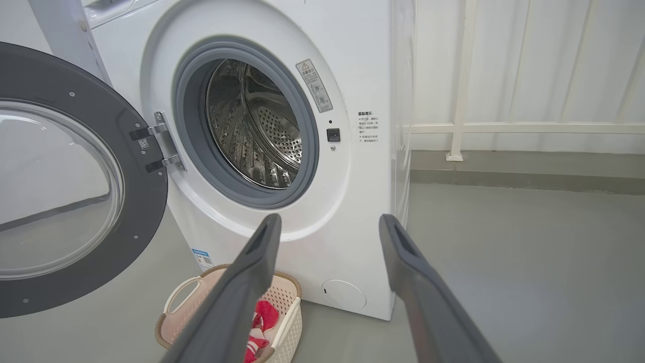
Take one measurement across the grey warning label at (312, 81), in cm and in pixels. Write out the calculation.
Real span ≈ 8.0 cm
Opposite edges: (302, 61), (327, 110)
Span in pixels = sqrt((327 - 302)^2 + (110 - 61)^2) = 55 px
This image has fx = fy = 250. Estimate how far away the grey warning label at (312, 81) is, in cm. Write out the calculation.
Distance from the camera = focal length * real span / span in pixels = 250 * 8.0 / 55 = 36.4 cm
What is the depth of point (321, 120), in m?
0.396
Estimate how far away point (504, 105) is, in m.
0.946
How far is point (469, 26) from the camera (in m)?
0.832
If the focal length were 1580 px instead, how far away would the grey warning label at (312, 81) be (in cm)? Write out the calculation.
Distance from the camera = focal length * real span / span in pixels = 1580 * 8.0 / 55 = 229.8 cm
